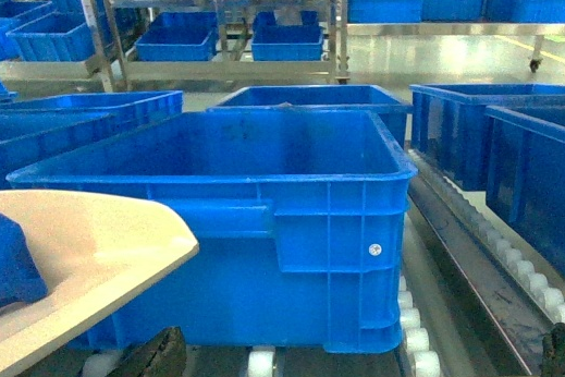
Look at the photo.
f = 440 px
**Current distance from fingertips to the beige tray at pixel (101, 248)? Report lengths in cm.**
25.7 centimeters

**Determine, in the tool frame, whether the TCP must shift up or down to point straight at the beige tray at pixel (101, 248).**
Down

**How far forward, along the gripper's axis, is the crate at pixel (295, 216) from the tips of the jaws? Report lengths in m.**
0.217 meters

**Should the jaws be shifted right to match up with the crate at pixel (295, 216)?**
Nope

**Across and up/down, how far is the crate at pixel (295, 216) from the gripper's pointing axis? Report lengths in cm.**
Left: 3.0 centimeters, down: 7.5 centimeters

